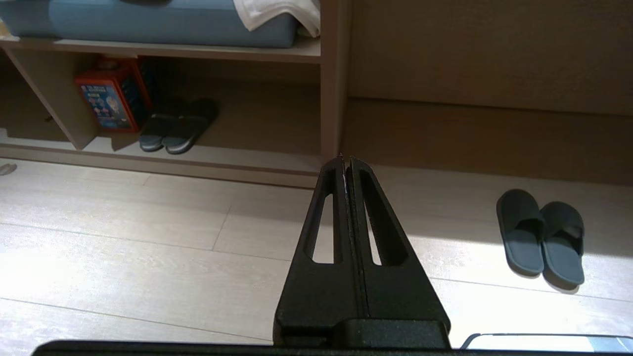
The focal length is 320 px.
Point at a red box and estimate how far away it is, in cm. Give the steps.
Position in the image: (109, 88)
Edge pixels: (91, 110), (139, 89)
Size in pixels = sqrt((139 - 91)^2 + (110 - 89)^2) = 52 px
True size ≈ 16.1 cm
Depth = focal length * true size / size in pixels = 320 * 16.1 / 52 = 99.1 cm
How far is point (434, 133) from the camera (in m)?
1.166
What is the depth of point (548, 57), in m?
1.110
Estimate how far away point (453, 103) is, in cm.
128.4
